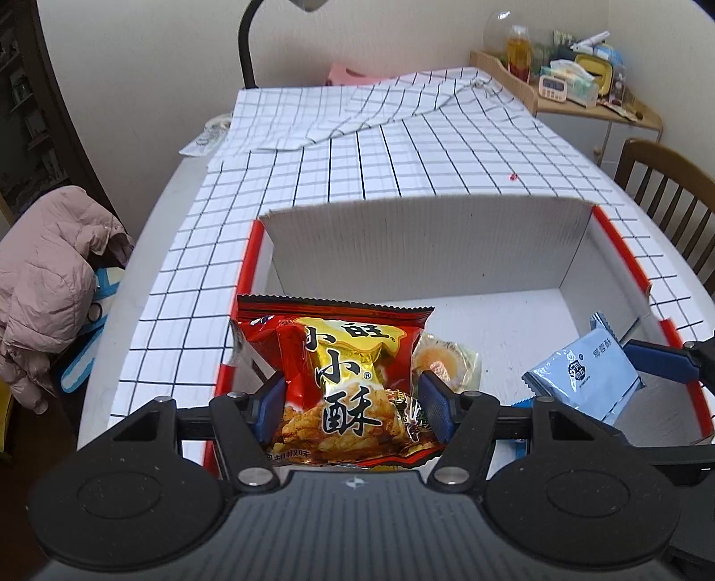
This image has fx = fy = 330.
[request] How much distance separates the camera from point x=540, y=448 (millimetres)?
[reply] roughly 63 millimetres
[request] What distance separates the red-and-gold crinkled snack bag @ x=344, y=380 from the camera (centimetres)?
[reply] roughly 12.0 centimetres
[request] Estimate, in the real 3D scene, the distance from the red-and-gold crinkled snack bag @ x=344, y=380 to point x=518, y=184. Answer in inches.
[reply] roughly 16.9 inches
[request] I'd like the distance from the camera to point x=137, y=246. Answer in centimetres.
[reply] roughly 41.0 centimetres
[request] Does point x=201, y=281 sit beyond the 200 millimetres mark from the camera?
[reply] yes
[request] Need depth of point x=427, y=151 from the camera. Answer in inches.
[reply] roughly 19.5 inches
